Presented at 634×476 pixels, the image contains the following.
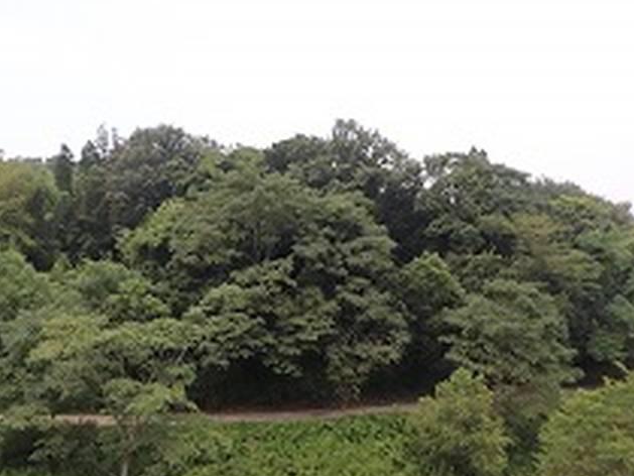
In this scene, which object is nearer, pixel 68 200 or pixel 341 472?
pixel 341 472

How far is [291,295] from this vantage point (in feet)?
73.7

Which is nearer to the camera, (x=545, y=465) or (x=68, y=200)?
(x=545, y=465)

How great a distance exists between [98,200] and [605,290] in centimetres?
2333

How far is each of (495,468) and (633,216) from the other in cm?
2471

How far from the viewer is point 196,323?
65.5 feet

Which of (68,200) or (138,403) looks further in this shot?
(68,200)

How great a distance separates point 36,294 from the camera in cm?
2150

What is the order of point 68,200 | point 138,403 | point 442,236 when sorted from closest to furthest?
point 138,403
point 442,236
point 68,200

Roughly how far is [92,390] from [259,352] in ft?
22.4

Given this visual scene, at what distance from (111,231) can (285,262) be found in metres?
12.2

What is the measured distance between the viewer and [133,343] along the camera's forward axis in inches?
646

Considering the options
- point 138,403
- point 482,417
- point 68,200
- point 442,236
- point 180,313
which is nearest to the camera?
point 138,403

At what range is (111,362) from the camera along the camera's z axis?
1644 cm

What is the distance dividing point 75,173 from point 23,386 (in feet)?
69.1

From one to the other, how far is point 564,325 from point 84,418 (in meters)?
17.2

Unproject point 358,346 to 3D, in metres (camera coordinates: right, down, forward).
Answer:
(1.35, 3.64, 22.07)

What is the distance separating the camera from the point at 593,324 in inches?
1116

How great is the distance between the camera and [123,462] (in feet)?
55.3

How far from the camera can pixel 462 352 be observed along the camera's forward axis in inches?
854

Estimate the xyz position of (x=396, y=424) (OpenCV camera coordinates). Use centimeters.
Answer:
(265, 625, 2207)

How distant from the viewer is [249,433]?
20.5 meters

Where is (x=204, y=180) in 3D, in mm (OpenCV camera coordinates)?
(-4908, -2466, 28715)
